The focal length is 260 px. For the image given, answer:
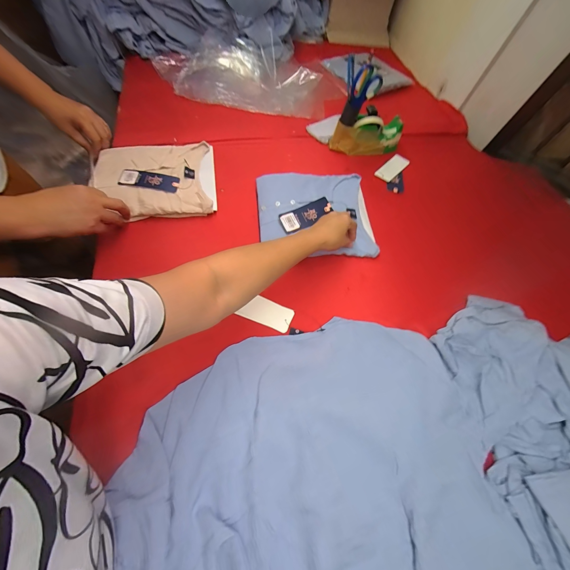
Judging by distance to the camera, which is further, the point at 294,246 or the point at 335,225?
the point at 335,225

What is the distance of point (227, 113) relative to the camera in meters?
0.77

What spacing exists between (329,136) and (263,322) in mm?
595

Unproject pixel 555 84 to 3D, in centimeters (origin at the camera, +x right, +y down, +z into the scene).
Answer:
(77.1, -57.1, 72.6)

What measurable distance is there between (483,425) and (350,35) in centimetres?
148.5

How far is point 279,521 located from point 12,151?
1375 mm

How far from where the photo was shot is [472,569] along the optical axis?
0.32 metres

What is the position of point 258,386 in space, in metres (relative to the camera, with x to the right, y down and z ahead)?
(-0.043, 0.163, 0.410)

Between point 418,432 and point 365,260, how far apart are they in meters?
0.32

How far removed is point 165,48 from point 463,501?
54.38 inches

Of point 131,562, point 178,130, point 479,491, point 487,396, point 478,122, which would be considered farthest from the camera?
point 478,122

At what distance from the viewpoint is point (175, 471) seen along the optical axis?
0.35 meters

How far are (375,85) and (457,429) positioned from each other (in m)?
0.72

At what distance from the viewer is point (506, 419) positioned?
38.9 centimetres

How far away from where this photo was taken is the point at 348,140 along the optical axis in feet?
2.29

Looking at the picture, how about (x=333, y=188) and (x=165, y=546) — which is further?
(x=333, y=188)

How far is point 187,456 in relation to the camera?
0.36 m

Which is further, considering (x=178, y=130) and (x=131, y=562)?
(x=178, y=130)

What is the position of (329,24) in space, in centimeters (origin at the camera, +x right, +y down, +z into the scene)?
(18.3, -106.9, 104.7)

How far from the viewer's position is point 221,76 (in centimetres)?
82.8

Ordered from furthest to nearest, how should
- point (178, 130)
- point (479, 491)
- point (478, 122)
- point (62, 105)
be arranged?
point (478, 122)
point (178, 130)
point (62, 105)
point (479, 491)

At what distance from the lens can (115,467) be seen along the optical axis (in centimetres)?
34.7

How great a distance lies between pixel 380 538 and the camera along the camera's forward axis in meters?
0.33
